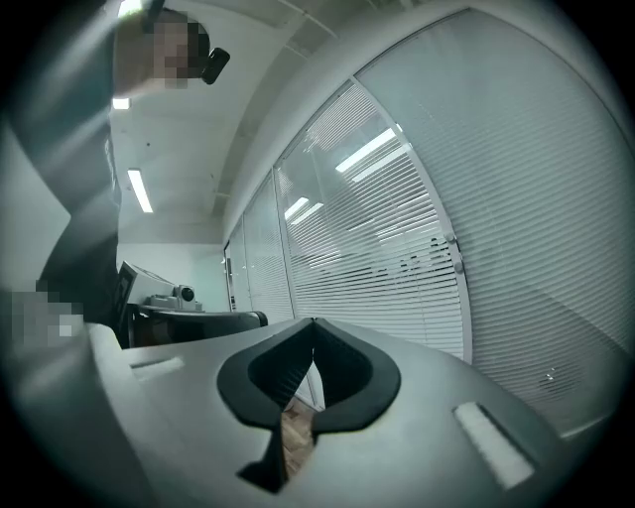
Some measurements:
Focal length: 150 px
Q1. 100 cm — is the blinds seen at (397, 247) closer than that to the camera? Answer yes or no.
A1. Yes.

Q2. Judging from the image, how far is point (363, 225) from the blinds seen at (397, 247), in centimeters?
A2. About 19.0 cm.

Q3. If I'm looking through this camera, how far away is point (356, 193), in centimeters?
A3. About 70.9 cm.

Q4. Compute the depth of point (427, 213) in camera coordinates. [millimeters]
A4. About 480 mm.

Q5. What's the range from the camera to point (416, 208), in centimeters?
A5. About 51.1 cm.

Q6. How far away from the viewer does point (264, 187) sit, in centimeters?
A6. About 148.7 cm.

